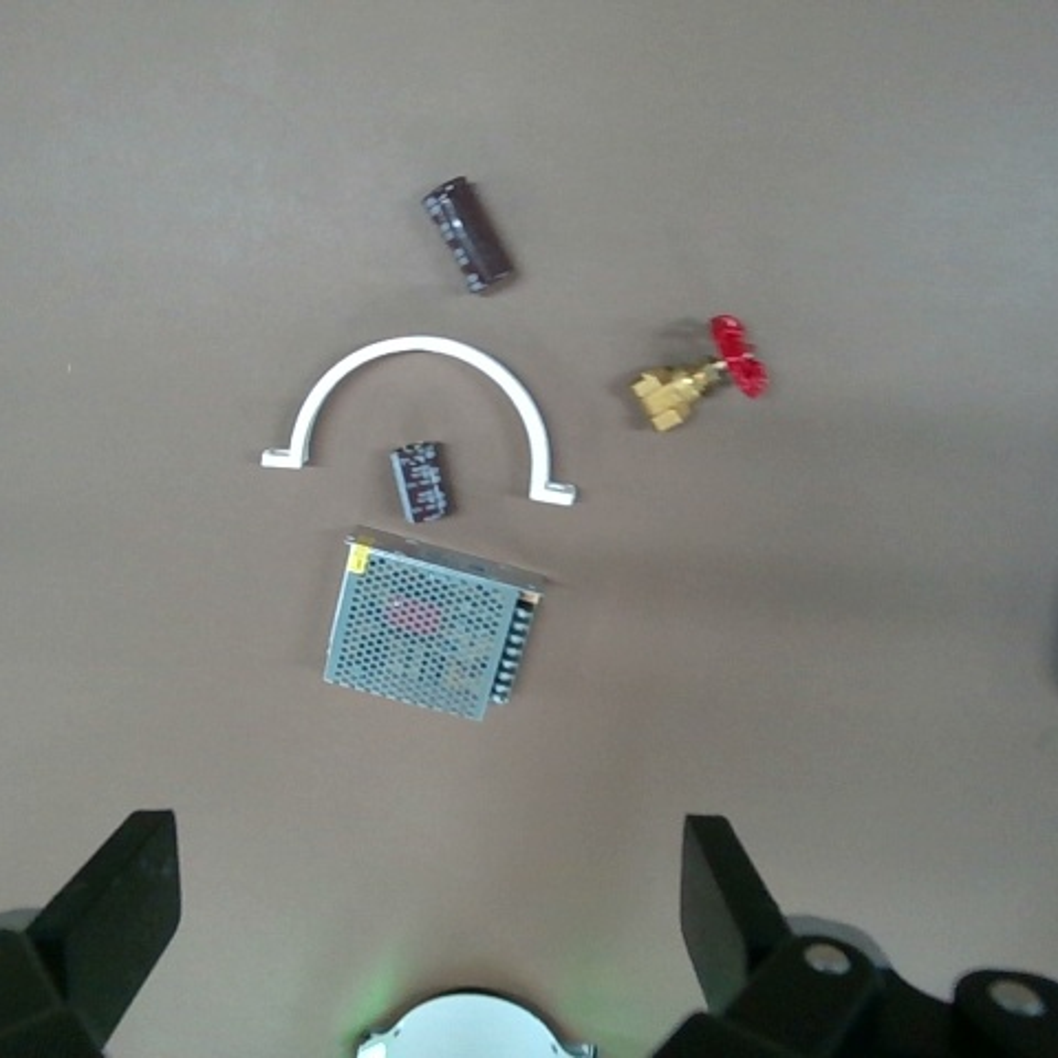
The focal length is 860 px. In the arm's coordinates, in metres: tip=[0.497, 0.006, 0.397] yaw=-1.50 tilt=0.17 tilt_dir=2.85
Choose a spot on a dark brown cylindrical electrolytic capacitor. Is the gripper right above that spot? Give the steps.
Dark brown cylindrical electrolytic capacitor: at (455, 208)
Spot straight below the gripper: (504, 480)
Error right in the picture ≈ -0.026 m
Error up in the picture ≈ 0.164 m
Picture right, in the arm's axes = (cos(yaw), sin(yaw)) = (cos(-1.50), sin(-1.50)) = (0.071, -0.997)
Picture up, in the arm's axes = (-sin(yaw), cos(yaw)) = (0.997, 0.071)
Move = error right * picture right + error up * picture up = -0.026 * (0.071, -0.997) + 0.164 * (0.997, 0.071) = (0.162, 0.038) m
New position = tip + move = (0.497, 0.006) + (0.162, 0.038) = (0.659, 0.044) m
Distance to move = sqrt(0.162^2 + 0.038^2) = 0.166 m
Lined up (within 0.02 m)? 0.166 >= 0.02, so no
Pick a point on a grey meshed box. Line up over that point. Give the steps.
Grey meshed box: at (428, 633)
Spot straight below the gripper: (504, 480)
Error right in the picture ≈ -0.050 m
Error up in the picture ≈ -0.096 m
Picture right, in the arm's axes = (cos(yaw), sin(yaw)) = (cos(-1.50), sin(-1.50)) = (0.071, -0.997)
Picture up, in the arm's axes = (-sin(yaw), cos(yaw)) = (0.997, 0.071)
Move = error right * picture right + error up * picture up = -0.050 * (0.071, -0.997) + (-0.096) * (0.997, 0.071) = (-0.099, 0.043) m
New position = tip + move = (0.497, 0.006) + (-0.099, 0.043) = (0.398, 0.049) m
Distance to move = sqrt((-0.099)^2 + 0.043^2) = 0.108 m
Already lined up (within 0.02 m)? 0.108 >= 0.02, so no
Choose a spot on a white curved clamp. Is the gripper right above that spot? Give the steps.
White curved clamp: at (292, 457)
Spot straight below the gripper: (504, 480)
Error right in the picture ≈ -0.133 m
Error up in the picture ≈ 0.020 m
Picture right, in the arm's axes = (cos(yaw), sin(yaw)) = (cos(-1.50), sin(-1.50)) = (0.071, -0.997)
Picture up, in the arm's axes = (-sin(yaw), cos(yaw)) = (0.997, 0.071)
Move = error right * picture right + error up * picture up = -0.133 * (0.071, -0.997) + 0.020 * (0.997, 0.071) = (0.010, 0.134) m
New position = tip + move = (0.497, 0.006) + (0.010, 0.134) = (0.507, 0.140) m
Distance to move = sqrt(0.010^2 + 0.134^2) = 0.134 m
Lined up (within 0.02 m)? 0.134 >= 0.02, so no
